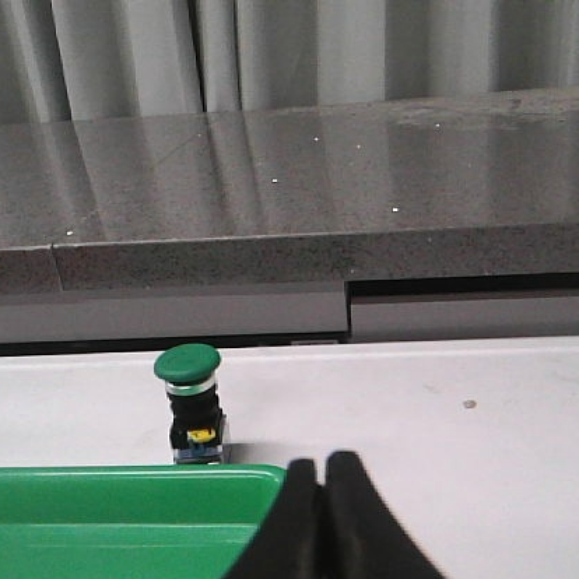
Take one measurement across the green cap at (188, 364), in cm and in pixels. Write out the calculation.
Physical span ≈ 3.6 cm
Endpoints: (155, 364), (218, 364)
Span in pixels = 218 - 155 = 63 px
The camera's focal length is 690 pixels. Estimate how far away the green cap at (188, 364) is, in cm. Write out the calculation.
Distance from the camera = focal length · physical span / span in pixels = 690 · 3.6 / 63 = 39.4 cm
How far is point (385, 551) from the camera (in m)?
0.08
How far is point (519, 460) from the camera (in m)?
0.41
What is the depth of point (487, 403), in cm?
46.7
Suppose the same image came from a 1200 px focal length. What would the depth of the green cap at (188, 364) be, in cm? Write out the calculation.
Distance from the camera = focal length · physical span / span in pixels = 1200 · 3.6 / 63 = 68.6 cm
